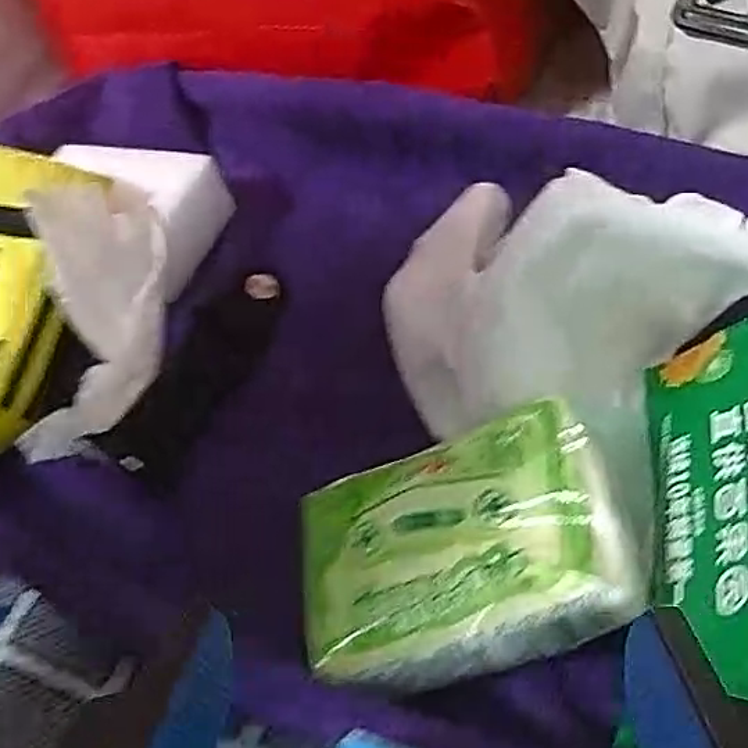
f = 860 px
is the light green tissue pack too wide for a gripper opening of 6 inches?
No
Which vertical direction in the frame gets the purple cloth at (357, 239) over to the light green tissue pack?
Down
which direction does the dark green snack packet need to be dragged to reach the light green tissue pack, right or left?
Left
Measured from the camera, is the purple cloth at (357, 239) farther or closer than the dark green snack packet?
Farther
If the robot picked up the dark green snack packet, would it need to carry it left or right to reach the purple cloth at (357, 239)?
Left
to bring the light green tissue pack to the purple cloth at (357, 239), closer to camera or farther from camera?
Farther
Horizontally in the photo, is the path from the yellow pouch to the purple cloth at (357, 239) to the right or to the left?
Right
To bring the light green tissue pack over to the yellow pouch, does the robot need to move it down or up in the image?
Up
